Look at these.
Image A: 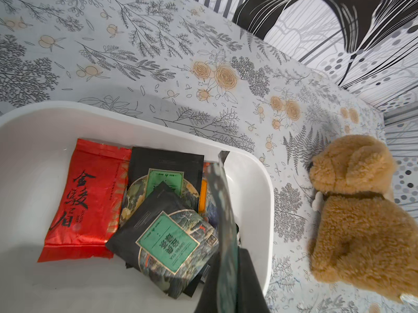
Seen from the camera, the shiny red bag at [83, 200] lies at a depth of 182 millimeters.
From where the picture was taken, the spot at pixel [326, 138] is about 358 millimeters away.
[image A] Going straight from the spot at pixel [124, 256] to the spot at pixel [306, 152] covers 325 millimeters.
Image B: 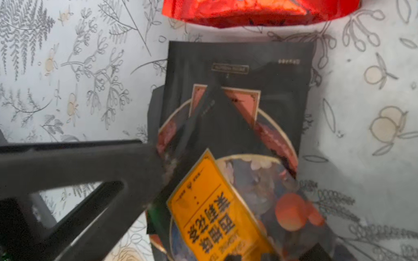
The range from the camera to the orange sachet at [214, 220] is 114 millimeters.
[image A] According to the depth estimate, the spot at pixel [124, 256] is 178 millimeters from the camera.
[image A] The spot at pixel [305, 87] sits 362 millimeters from the camera.
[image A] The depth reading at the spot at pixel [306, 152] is 326 millimeters.
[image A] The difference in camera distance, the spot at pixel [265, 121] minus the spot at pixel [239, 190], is 57 millimeters.
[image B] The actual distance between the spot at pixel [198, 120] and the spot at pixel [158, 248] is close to 67 millimeters.
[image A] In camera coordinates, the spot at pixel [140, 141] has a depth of 194 millimeters.
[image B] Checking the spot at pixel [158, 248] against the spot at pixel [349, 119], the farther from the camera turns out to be the spot at pixel [158, 248].
